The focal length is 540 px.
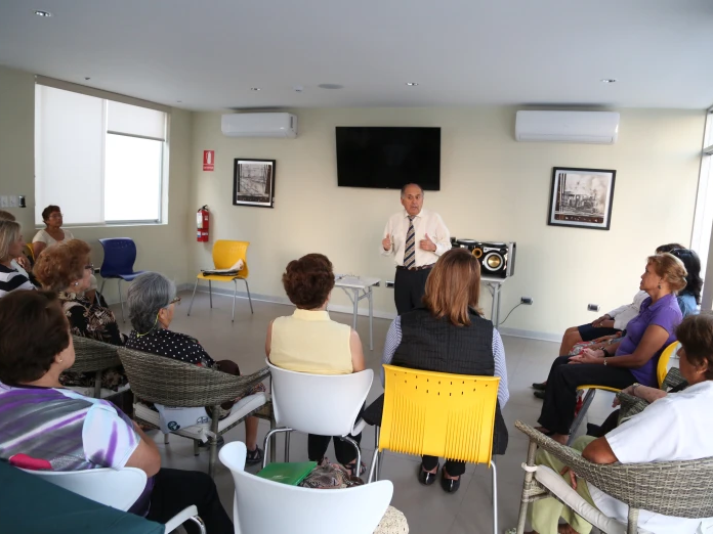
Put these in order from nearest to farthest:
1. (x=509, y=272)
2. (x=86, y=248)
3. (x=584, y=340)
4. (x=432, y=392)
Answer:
(x=432, y=392)
(x=86, y=248)
(x=584, y=340)
(x=509, y=272)

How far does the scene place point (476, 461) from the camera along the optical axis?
7.43ft

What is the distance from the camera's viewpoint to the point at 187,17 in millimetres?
3684

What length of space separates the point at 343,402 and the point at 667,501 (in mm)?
1211

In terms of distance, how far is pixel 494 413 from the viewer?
2.19m

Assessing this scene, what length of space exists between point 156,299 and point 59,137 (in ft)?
15.9

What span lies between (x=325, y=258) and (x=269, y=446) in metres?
1.00

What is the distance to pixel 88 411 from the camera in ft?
4.77

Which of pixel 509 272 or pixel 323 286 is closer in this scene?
pixel 323 286

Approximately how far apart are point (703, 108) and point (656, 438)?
5.32 metres

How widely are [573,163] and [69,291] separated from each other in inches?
210

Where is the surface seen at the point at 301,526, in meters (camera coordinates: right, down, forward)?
(-0.14, 0.64, 1.33)

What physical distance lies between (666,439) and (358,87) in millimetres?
4824

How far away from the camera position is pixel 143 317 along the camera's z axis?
8.23ft

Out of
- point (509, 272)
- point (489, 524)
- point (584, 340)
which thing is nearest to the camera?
point (489, 524)

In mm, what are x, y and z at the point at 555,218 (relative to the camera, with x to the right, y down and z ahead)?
(2309, -564, 6310)

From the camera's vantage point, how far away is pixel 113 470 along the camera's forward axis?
1427mm

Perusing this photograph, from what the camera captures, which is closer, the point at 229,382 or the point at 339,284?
the point at 229,382

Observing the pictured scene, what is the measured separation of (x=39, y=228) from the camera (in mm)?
6085

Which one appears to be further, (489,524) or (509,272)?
(509,272)

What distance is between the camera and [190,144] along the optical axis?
813 centimetres

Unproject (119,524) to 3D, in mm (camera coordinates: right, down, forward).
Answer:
(-508, 551, 1143)

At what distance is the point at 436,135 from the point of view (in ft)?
21.6
